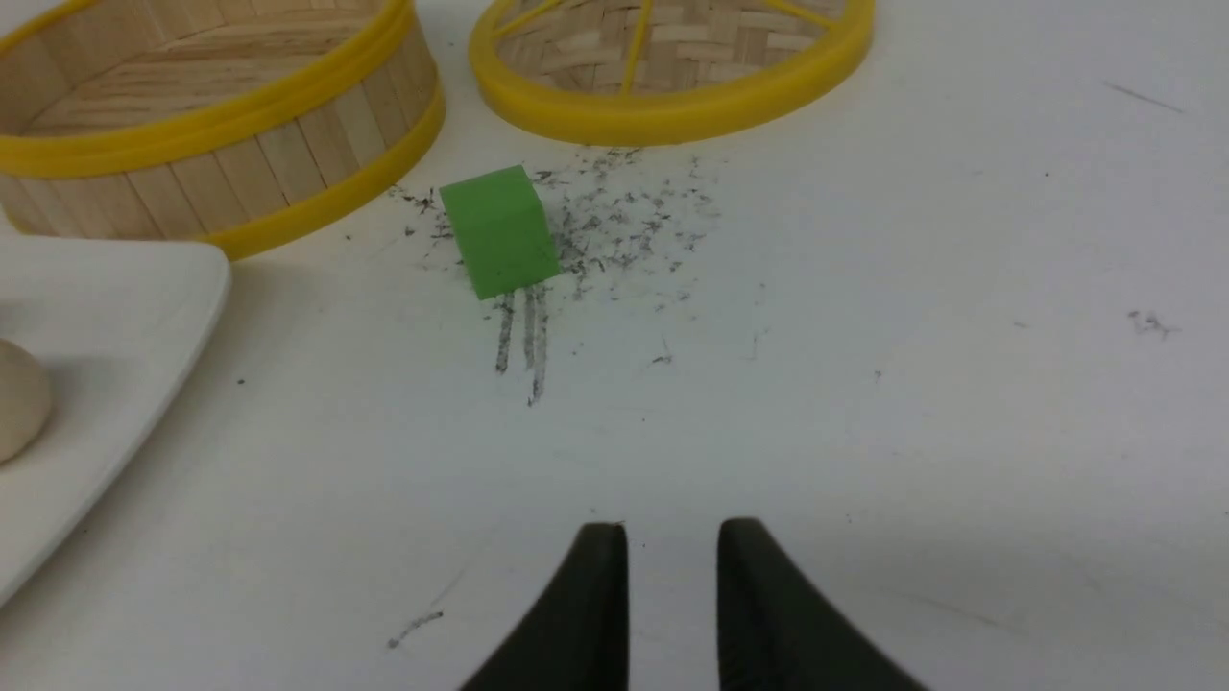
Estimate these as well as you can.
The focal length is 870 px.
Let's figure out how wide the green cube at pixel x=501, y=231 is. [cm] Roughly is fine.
4

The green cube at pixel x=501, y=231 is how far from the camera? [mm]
336

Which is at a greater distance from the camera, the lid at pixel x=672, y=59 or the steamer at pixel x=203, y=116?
lid

